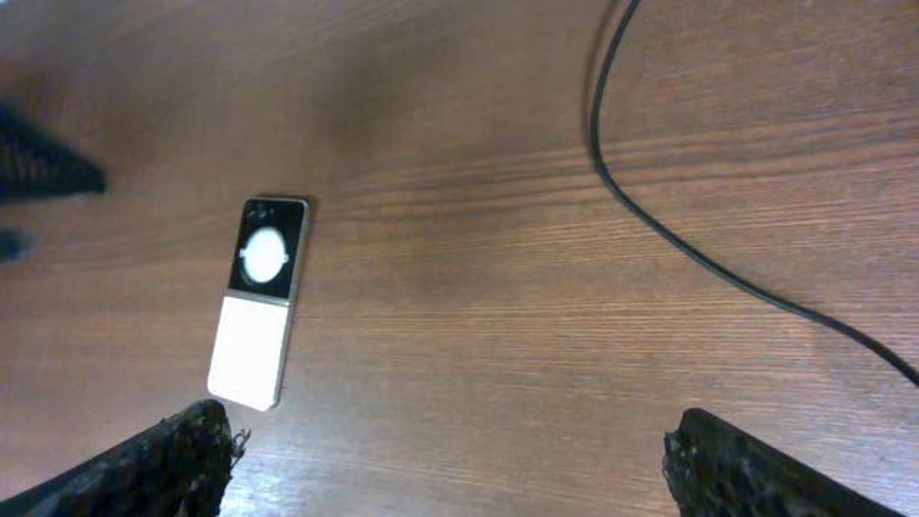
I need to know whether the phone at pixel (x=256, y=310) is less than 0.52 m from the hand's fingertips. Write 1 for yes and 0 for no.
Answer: 1
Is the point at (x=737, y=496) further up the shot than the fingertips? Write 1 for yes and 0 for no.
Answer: 0
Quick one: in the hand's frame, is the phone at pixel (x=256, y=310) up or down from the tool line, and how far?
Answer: 0.127 m down
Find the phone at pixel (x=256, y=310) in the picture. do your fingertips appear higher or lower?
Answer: lower
